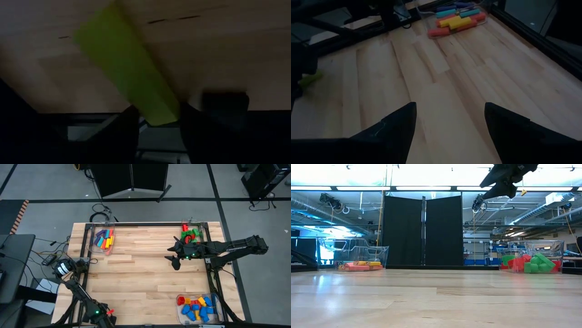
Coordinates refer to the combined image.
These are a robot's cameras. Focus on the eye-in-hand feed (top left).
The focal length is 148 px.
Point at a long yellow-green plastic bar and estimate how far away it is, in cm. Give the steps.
Position in the image: (125, 72)
Edge pixels: (92, 17), (172, 122)
Size in the image = √((172 - 92)² + (122 - 17)²) = 132 px
Physical size ≈ 6.9 cm
Depth = focal length × physical size / size in the image = 148 × 6.9 / 132 = 7.7 cm
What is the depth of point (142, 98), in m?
0.079
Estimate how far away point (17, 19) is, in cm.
7.4
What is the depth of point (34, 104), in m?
0.125
